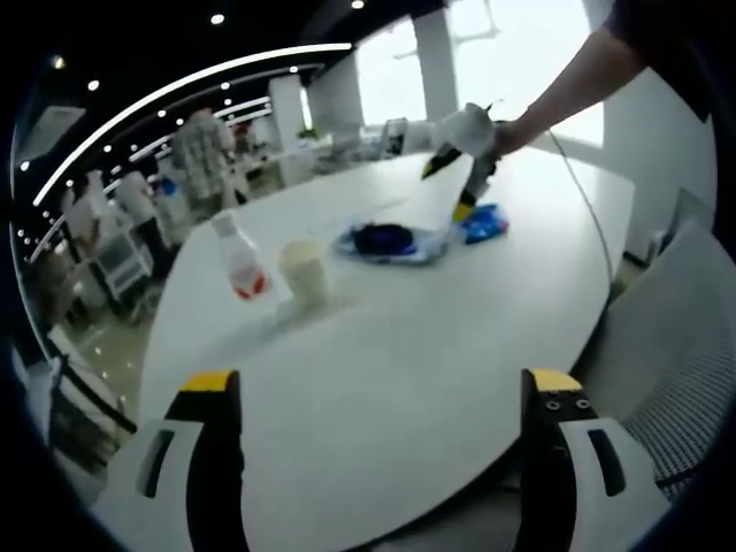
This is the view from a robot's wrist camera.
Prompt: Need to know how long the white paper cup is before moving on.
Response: Lengthwise, the white paper cup comes in at around 9.8 cm.

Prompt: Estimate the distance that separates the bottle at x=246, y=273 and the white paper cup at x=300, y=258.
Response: The distance separating the bottle at x=246, y=273 and the white paper cup at x=300, y=258 is roughly 7.8 cm.

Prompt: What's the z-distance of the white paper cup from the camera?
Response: Measured from the camera, the white paper cup is 32.1 cm away.

